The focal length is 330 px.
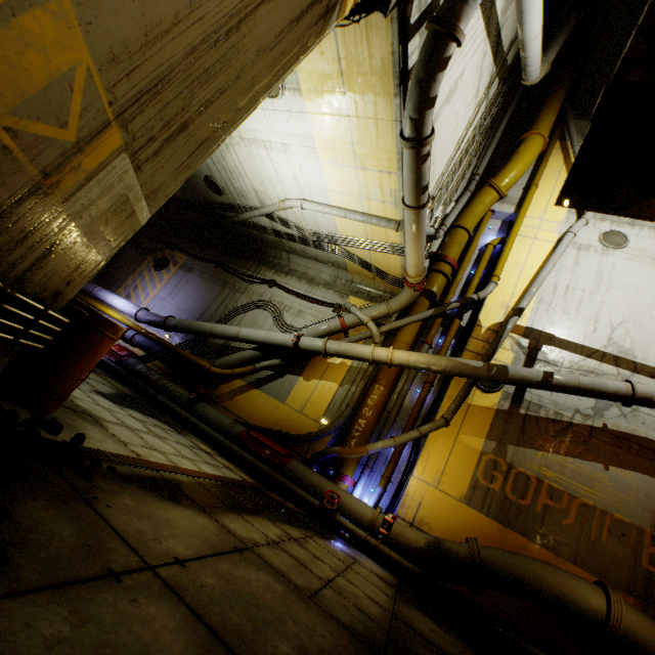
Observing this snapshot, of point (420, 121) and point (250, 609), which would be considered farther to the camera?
point (420, 121)

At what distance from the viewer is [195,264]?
48.0 ft

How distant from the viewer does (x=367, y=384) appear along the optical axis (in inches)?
419

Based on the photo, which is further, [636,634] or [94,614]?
[636,634]

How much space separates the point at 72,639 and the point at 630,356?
39.5ft

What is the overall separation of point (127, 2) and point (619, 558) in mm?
11162

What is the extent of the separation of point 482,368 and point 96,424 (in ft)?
26.8

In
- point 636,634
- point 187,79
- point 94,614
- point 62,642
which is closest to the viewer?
point 62,642

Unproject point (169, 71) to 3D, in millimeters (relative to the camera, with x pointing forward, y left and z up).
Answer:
(2004, 968, 1569)

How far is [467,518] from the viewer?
26.2 feet

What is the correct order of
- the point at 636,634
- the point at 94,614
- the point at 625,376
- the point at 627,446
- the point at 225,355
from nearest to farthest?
the point at 94,614, the point at 636,634, the point at 627,446, the point at 625,376, the point at 225,355

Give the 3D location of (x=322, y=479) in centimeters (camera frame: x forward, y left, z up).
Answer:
(808, 11, -375)

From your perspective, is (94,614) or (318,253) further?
(318,253)

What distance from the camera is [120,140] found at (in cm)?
199

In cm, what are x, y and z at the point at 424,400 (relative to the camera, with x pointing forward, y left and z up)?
(963, -284, -215)

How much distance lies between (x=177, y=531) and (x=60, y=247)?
2.37m

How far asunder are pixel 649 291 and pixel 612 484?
5.90m

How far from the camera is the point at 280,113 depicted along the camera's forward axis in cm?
767

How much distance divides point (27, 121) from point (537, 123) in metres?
15.6

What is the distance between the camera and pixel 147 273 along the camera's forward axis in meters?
15.0

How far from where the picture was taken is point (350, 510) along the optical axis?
748cm

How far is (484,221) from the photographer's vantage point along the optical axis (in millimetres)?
12336

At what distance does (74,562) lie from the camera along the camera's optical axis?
1.73 metres
